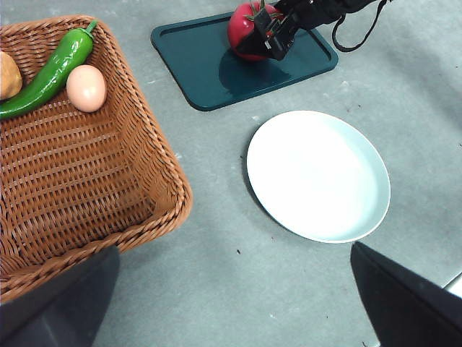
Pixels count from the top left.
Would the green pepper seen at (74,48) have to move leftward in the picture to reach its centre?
No
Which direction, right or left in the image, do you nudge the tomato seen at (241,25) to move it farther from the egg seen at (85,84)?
Right
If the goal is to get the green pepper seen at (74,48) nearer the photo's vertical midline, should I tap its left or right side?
Left
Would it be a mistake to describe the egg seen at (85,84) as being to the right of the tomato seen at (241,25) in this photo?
Yes
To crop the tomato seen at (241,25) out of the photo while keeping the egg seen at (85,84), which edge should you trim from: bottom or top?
Top
